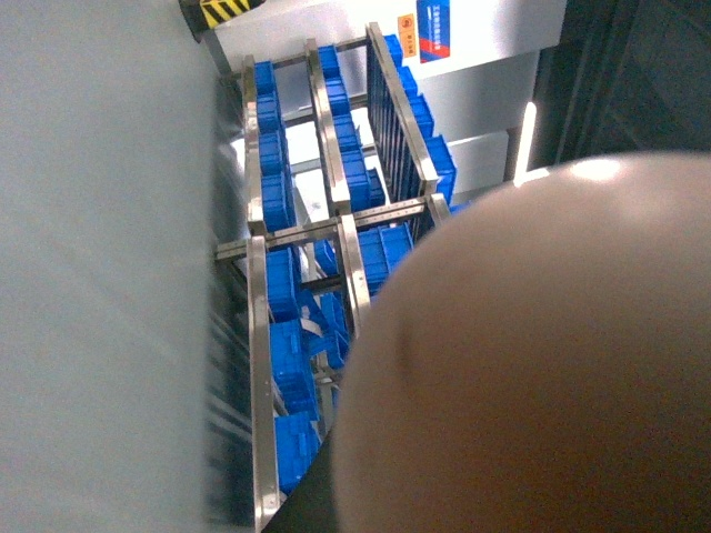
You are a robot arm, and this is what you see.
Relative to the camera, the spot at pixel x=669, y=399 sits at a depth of 2 in.
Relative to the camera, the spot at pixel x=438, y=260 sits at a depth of 3 in.
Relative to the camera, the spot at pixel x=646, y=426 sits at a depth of 2 in.
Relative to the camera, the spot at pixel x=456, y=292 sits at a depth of 3 in.
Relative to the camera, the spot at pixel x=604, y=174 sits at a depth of 3 in.
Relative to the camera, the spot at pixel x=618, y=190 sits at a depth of 3 in.
